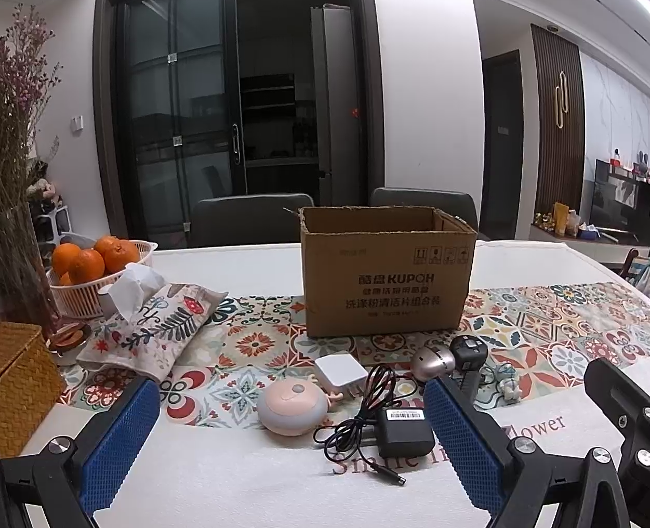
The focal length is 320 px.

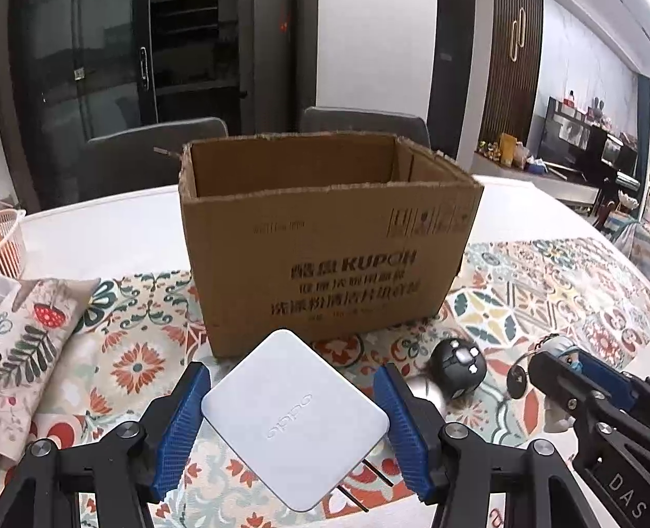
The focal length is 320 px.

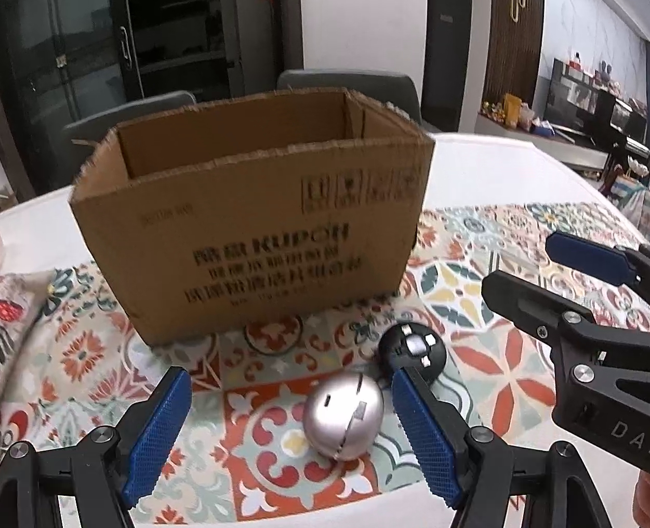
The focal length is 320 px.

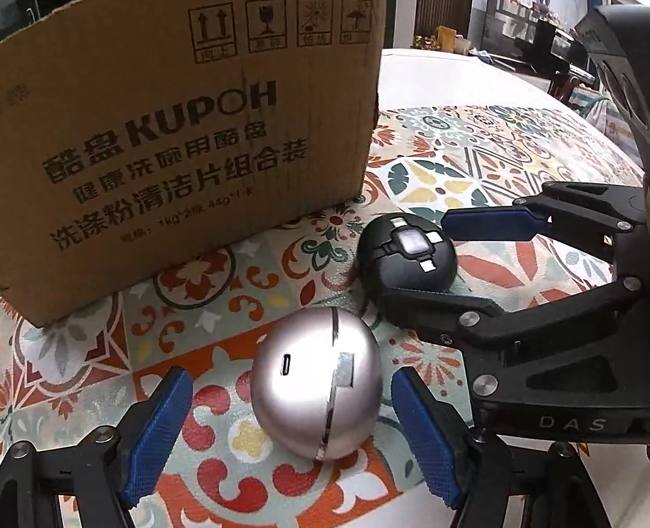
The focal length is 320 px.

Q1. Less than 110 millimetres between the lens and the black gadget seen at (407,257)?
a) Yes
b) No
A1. b) No

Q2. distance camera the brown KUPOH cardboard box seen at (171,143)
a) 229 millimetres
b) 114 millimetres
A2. b) 114 millimetres

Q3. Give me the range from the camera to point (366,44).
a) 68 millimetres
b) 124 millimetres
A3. b) 124 millimetres

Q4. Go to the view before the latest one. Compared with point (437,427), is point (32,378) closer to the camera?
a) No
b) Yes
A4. a) No

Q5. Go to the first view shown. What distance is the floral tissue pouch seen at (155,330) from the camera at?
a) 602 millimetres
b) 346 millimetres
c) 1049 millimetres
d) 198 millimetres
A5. b) 346 millimetres

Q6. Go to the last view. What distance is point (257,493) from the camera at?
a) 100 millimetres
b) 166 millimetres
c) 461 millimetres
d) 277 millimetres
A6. a) 100 millimetres

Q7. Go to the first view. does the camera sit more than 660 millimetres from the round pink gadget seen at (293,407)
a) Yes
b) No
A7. b) No

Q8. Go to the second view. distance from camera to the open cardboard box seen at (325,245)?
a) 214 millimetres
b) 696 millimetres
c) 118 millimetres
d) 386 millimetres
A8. a) 214 millimetres

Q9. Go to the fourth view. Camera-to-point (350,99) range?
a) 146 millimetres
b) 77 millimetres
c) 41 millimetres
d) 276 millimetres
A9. a) 146 millimetres

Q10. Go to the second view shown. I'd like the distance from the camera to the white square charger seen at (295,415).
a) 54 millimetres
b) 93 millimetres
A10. b) 93 millimetres

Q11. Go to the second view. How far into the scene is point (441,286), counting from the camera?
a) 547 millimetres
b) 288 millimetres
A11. b) 288 millimetres

